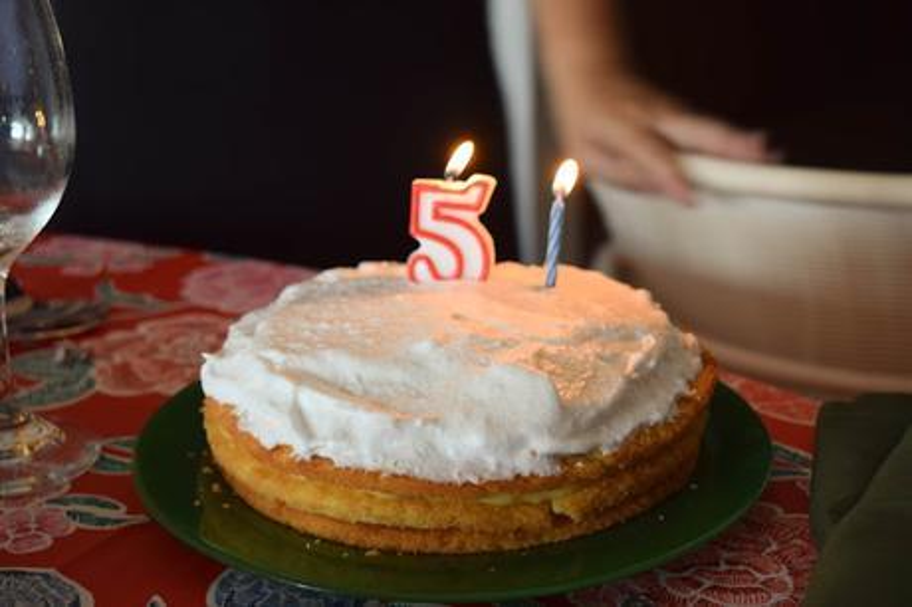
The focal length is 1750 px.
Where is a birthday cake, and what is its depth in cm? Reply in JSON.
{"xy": [456, 407], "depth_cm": 70.2}
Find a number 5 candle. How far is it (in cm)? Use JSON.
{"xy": [451, 225], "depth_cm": 82.7}
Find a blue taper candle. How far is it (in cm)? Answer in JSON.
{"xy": [558, 219], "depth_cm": 82.0}
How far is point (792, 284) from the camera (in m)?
1.00
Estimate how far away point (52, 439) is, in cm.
80.9
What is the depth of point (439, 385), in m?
0.72
